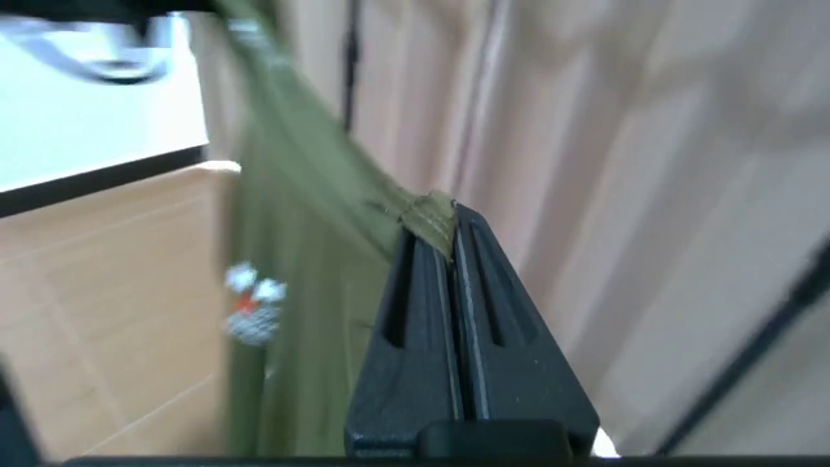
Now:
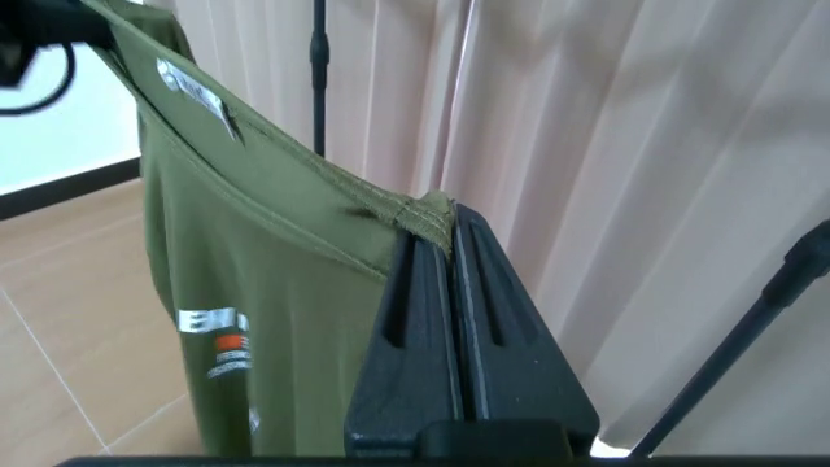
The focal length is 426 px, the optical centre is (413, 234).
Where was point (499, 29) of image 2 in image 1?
[527, 33]
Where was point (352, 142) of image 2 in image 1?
[376, 142]
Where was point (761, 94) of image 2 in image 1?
[789, 101]
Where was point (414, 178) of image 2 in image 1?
[436, 179]
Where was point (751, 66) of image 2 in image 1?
[779, 73]
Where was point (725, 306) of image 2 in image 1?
[747, 316]
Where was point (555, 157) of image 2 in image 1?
[578, 161]
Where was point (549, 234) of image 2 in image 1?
[568, 238]
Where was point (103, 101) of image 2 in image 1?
[139, 97]
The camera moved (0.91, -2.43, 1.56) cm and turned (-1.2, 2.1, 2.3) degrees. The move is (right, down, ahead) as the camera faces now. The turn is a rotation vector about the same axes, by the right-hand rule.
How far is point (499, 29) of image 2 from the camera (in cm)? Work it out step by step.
Same point in image 1: (527, 33)
Lens distortion: small
Corrected for the turn = (527, 33) rotated by (1.2, -2.1, -2.3) degrees = (503, 20)
Parallax in y = 20 - 29 = -9 px, too small to triangulate
Depth ≈ 73.4 cm
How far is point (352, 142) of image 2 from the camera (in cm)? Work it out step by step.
Same point in image 1: (376, 142)
Lens distortion: small
Corrected for the turn = (376, 142) rotated by (1.2, -2.1, -2.3) degrees = (356, 134)
Parallax in y = 134 - 142 = -8 px, too small to triangulate
Depth ≈ 107.1 cm
